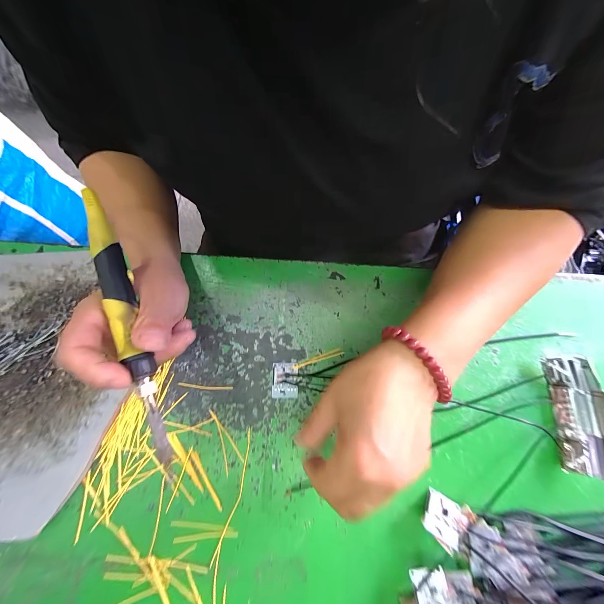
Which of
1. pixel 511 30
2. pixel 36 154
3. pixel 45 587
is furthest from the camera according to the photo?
pixel 36 154

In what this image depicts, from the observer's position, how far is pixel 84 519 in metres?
0.221

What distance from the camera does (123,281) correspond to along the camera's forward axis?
7.14 inches

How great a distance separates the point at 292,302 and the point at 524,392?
9.48 inches

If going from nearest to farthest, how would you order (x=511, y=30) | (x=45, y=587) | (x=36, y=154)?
(x=511, y=30) < (x=45, y=587) < (x=36, y=154)

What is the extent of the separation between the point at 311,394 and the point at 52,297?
281 mm

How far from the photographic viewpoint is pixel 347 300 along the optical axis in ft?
0.917

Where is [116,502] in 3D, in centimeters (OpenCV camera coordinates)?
(-15.9, 17.2, 22.5)

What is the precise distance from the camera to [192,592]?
20.6 cm

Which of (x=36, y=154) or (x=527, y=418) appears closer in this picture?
(x=527, y=418)

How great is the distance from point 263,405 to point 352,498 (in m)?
0.114

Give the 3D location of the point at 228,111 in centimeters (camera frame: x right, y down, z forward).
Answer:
(-7.5, -19.6, 26.6)

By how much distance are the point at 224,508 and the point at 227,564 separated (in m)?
0.039

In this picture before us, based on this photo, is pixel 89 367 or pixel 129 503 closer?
pixel 89 367

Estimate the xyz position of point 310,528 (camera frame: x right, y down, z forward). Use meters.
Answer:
(0.007, 0.191, 0.220)

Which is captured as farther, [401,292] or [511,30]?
[401,292]

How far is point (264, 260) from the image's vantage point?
0.295 m

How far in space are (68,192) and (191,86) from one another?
55.0 centimetres

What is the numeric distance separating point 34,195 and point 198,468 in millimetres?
631

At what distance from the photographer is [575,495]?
229 millimetres

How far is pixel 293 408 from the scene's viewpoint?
0.811 ft

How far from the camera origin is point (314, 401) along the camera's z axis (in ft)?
0.815

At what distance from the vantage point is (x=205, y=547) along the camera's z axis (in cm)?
21.5
